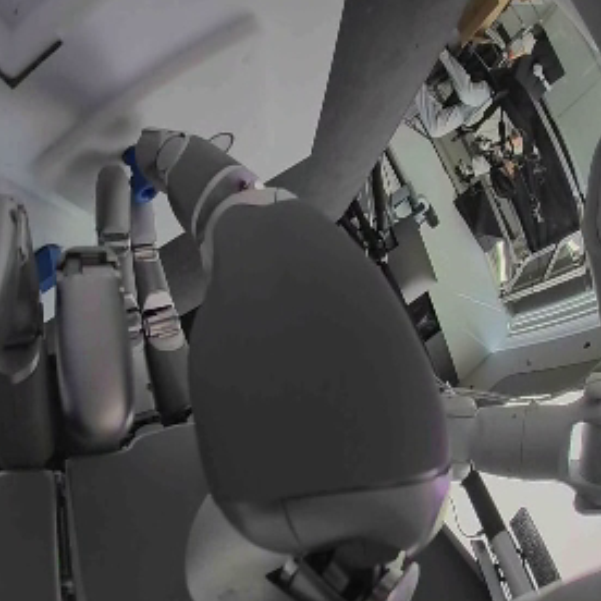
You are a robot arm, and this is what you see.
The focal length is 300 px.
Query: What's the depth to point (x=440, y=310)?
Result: 126.3 in.
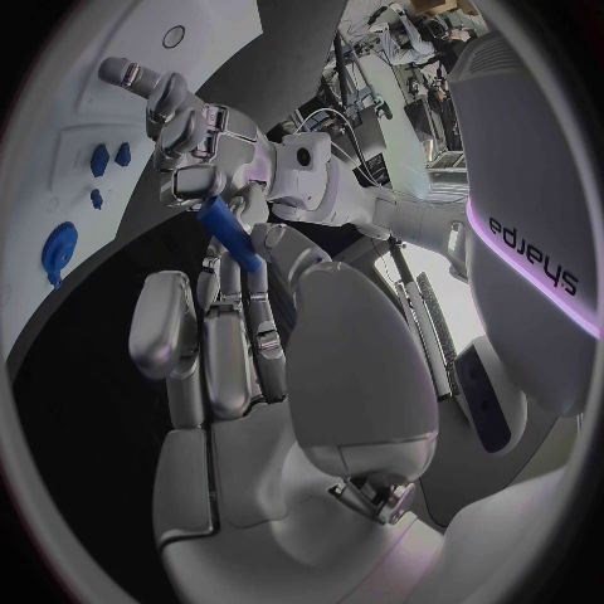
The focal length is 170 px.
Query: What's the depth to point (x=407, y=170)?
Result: 94.4 in.
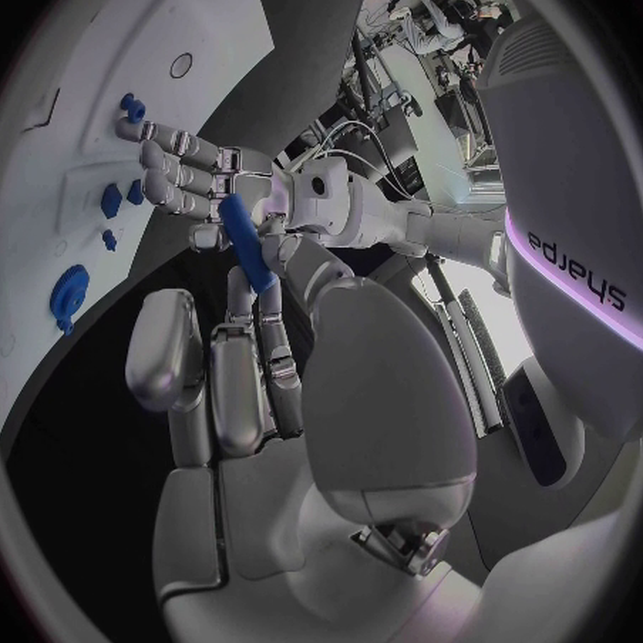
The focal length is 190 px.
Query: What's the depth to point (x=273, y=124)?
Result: 13.4 in.
